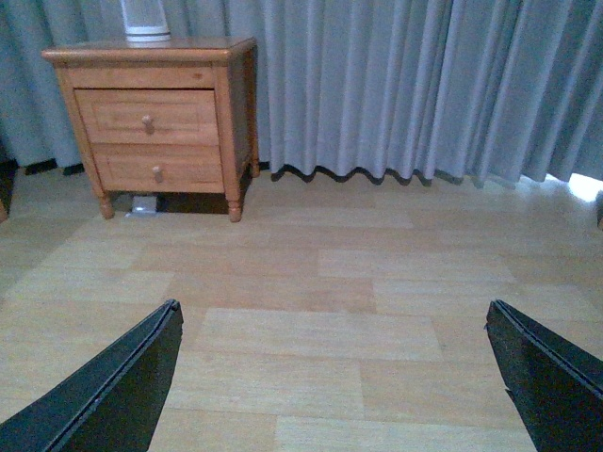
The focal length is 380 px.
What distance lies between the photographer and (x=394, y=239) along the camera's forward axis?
3.667ft

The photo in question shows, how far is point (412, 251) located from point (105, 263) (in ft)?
2.807

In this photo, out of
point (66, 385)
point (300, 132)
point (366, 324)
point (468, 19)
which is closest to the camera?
point (66, 385)

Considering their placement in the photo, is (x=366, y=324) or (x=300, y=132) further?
(x=300, y=132)

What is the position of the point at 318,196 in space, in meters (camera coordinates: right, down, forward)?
(0.062, -0.123, 1.355)

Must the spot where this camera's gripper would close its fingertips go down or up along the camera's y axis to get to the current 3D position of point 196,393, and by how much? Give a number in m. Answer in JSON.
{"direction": "down", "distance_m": 0.275}

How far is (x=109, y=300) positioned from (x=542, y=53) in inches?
54.07

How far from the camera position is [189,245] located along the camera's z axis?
3.601 feet

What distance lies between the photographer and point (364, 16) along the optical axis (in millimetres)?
1083

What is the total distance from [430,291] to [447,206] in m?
0.465

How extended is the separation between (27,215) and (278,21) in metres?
1.036

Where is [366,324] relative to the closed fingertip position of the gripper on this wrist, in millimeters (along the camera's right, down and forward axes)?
(137, 186, 731)

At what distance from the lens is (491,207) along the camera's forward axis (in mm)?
1282

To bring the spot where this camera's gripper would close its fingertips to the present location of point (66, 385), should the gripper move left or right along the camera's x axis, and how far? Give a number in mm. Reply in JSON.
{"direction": "left", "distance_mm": 51}

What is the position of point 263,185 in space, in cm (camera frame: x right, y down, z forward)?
(-14.6, -17.3, 143.2)

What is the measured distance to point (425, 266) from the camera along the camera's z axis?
39.67 inches

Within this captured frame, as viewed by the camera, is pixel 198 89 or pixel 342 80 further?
pixel 342 80

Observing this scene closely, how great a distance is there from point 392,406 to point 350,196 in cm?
82.1

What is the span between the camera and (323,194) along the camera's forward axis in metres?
1.369

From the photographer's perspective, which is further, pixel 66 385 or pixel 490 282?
pixel 490 282

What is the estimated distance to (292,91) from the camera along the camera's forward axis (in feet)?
4.013

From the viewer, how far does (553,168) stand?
130.9cm

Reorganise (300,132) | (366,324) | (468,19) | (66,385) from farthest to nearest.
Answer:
(300,132)
(468,19)
(366,324)
(66,385)

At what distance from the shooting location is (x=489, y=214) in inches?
49.00

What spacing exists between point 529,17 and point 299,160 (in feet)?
2.636

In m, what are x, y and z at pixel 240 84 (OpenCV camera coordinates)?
(-0.173, -0.416, 1.063)

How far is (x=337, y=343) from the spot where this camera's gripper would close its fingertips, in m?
0.720
